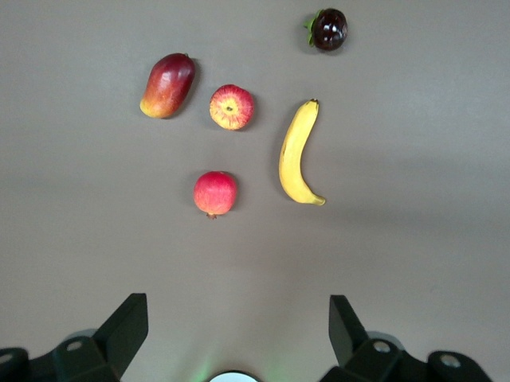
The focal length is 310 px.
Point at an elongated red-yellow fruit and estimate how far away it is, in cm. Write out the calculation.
Pixel: (172, 75)
Endpoints: (156, 118), (179, 54)
Apparent size = sqrt((179 - 156)**2 + (118 - 54)**2) = 68 px
Physical size ~ 11.3 cm
Depth = focal length * physical size / apparent size = 310 * 11.3 / 68 = 51.5 cm
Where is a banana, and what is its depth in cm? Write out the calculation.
Pixel: (295, 185)
Endpoints: (296, 111), (303, 202)
Apparent size = sqrt((303 - 296)**2 + (202 - 111)**2) = 91 px
Physical size ~ 16.4 cm
Depth = focal length * physical size / apparent size = 310 * 16.4 / 91 = 55.9 cm
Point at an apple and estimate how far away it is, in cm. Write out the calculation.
Pixel: (231, 105)
Endpoints: (211, 97), (251, 117)
Apparent size = sqrt((251 - 211)**2 + (117 - 97)**2) = 45 px
Physical size ~ 7.2 cm
Depth = focal length * physical size / apparent size = 310 * 7.2 / 45 = 49.6 cm
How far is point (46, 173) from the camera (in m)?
0.609
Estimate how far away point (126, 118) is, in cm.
57.5
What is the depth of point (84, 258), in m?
0.652
